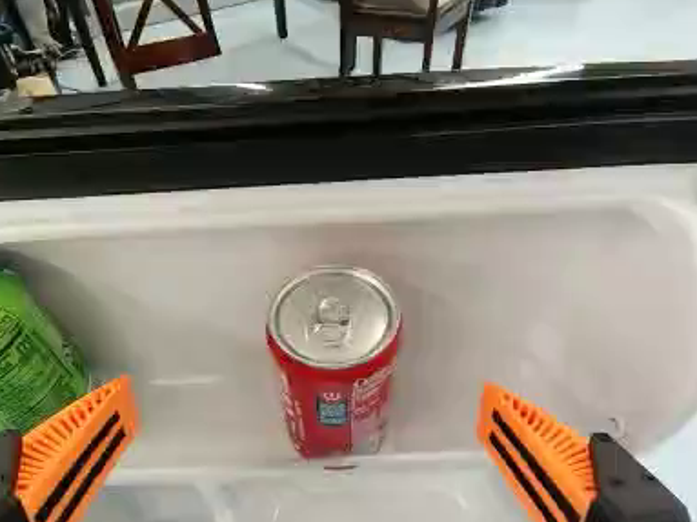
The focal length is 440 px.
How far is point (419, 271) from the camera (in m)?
0.21
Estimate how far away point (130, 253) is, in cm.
19.8
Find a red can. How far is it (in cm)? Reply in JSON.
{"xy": [333, 326], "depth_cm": 17.5}
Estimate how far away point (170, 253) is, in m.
0.20
